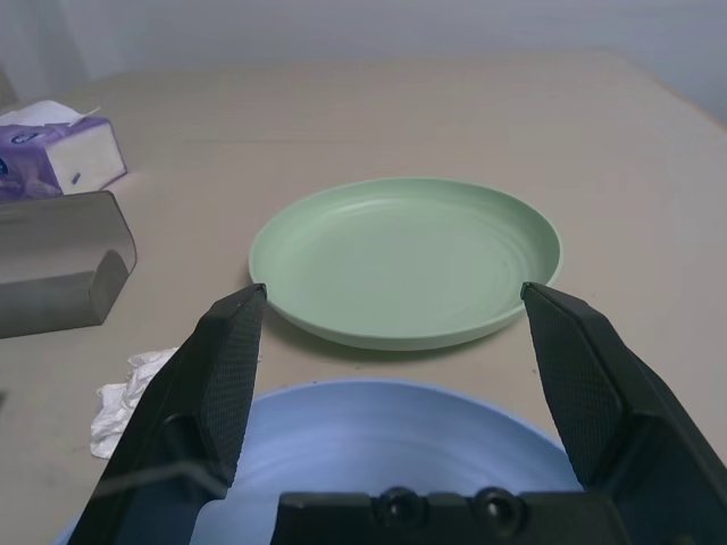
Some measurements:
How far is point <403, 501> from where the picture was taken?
around 0.062 meters
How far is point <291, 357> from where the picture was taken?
around 0.244 meters
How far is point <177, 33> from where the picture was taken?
around 1.176 meters
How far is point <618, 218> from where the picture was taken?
around 0.344 meters
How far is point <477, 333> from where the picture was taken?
around 0.227 meters
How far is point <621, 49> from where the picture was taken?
around 0.941 meters
